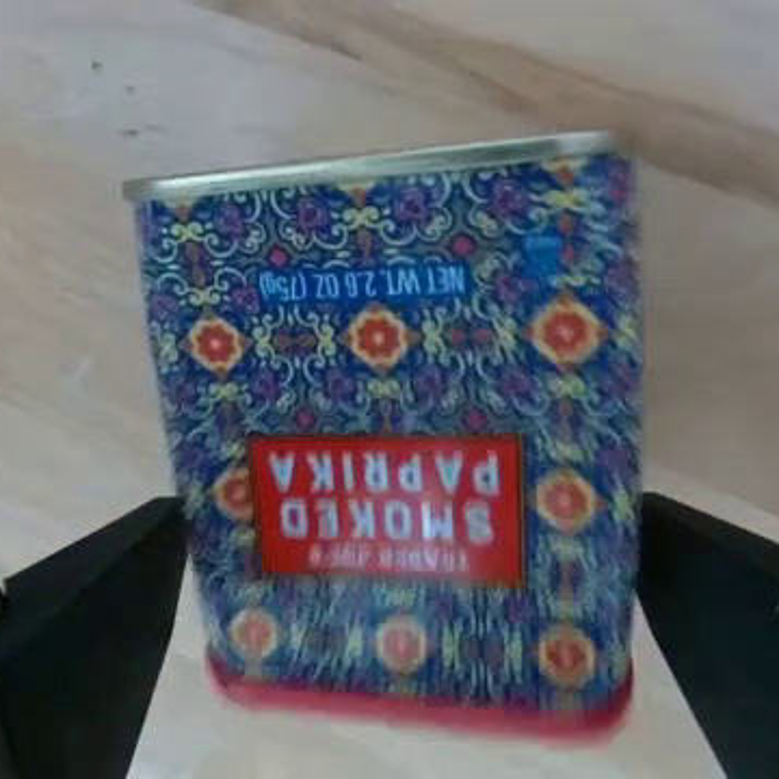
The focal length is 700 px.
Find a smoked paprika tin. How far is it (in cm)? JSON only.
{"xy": [390, 293], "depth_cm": 8.4}
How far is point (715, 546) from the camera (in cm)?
8.5
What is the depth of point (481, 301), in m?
0.081
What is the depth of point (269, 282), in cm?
8.8
